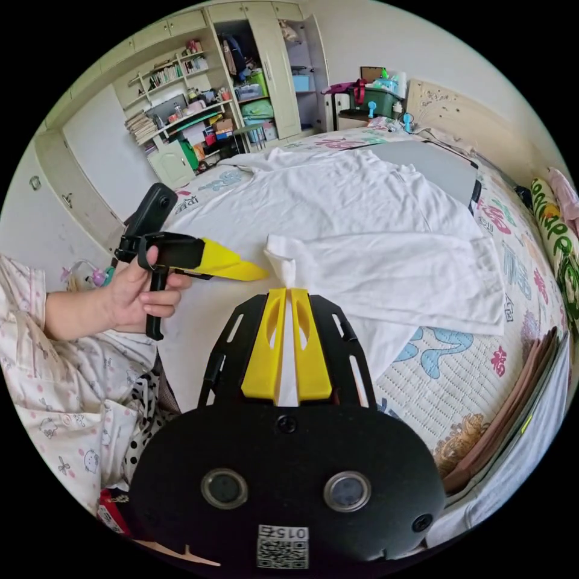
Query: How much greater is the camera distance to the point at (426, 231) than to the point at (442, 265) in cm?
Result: 4.7 cm.
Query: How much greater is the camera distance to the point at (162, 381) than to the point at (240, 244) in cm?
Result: 10.7 cm.
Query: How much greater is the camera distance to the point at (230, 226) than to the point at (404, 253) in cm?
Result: 11.8 cm.
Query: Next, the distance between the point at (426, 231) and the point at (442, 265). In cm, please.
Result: 9.9 cm.
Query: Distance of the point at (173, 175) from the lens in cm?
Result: 191.8 cm.
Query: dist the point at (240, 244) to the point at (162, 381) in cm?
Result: 56.3 cm.
